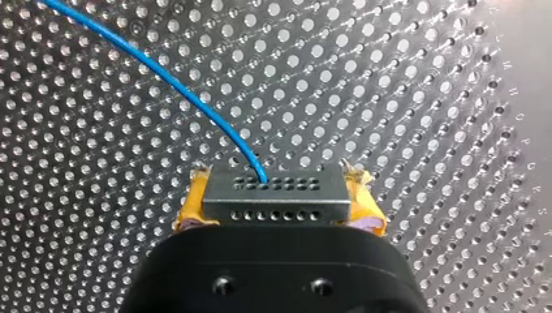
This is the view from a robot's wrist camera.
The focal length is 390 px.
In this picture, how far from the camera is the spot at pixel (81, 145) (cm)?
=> 36.3 cm
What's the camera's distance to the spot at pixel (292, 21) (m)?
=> 0.313 m
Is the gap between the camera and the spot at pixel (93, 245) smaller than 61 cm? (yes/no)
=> yes
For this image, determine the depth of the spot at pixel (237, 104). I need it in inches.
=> 12.9 in
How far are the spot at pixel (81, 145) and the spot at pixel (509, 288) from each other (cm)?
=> 41.4 cm
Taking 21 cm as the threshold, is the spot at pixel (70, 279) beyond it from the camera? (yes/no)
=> yes
